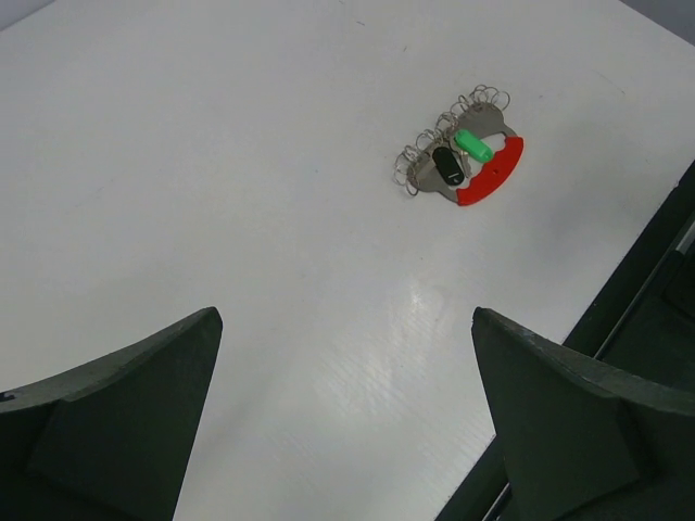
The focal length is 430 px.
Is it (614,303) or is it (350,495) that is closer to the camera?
(350,495)

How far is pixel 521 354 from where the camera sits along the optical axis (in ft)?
0.352

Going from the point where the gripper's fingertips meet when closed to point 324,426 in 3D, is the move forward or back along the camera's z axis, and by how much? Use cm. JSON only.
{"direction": "forward", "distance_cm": 21.9}

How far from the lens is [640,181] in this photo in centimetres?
47.1

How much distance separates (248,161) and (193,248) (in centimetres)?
10.9

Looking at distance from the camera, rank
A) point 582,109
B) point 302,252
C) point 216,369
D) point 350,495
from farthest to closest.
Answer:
1. point 582,109
2. point 302,252
3. point 216,369
4. point 350,495

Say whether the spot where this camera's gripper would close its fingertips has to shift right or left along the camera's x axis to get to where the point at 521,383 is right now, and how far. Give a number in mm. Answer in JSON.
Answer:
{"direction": "right", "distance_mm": 45}

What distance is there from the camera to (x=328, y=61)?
50.1cm

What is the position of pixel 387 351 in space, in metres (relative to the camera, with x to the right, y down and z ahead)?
(0.035, 0.077, 0.393)

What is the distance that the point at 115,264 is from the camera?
40.6 cm

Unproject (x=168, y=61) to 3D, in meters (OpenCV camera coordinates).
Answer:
(-0.209, -0.238, 0.489)

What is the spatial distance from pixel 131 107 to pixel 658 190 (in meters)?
0.591

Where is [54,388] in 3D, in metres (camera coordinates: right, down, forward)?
(-0.055, 0.023, 0.079)

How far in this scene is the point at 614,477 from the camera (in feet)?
0.230

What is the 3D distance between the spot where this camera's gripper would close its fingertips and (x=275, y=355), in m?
0.253

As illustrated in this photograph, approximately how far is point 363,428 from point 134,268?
0.855 ft

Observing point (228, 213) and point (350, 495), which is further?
point (228, 213)

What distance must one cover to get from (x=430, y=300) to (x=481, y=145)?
18.5 cm

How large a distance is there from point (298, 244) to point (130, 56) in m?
0.307

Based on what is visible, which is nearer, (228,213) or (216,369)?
(216,369)

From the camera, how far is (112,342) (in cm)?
38.1

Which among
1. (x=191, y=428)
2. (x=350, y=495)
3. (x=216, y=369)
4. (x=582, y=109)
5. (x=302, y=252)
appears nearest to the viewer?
(x=191, y=428)

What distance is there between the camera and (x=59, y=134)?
0.449 metres

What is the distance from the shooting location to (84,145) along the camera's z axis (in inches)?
17.55

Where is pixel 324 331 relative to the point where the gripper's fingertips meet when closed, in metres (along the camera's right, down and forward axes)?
(-0.022, 0.043, 0.246)

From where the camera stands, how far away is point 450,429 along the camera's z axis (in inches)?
14.70

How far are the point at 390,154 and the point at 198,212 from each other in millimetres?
211
